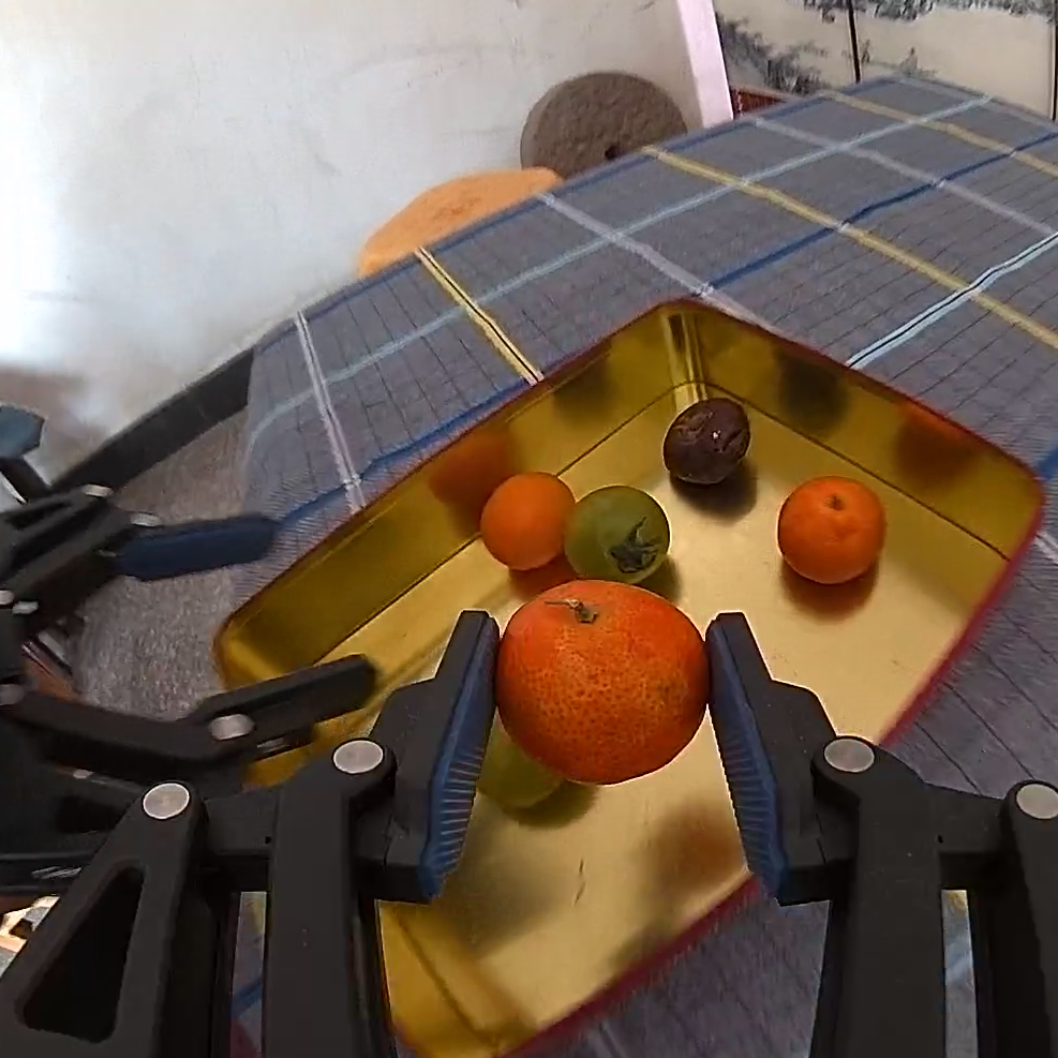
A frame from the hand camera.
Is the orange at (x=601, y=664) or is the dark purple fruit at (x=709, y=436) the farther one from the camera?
the dark purple fruit
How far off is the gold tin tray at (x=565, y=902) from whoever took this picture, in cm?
16.6 centimeters
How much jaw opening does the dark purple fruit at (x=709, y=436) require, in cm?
3.4 centimeters
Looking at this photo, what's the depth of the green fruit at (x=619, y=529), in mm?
222 millimeters
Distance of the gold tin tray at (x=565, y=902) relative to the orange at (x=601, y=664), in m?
0.117 meters
